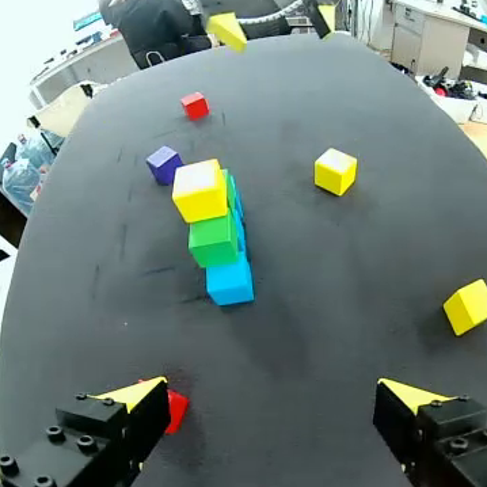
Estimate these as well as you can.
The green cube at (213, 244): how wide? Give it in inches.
The true width of the green cube at (213, 244) is 1.3 inches.
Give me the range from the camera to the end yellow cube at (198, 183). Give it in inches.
As far as I can tell, the end yellow cube at (198, 183) is 6.8 inches from the camera.
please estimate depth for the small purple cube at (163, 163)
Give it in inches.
The estimated depth of the small purple cube at (163, 163) from the camera is 11.0 inches.
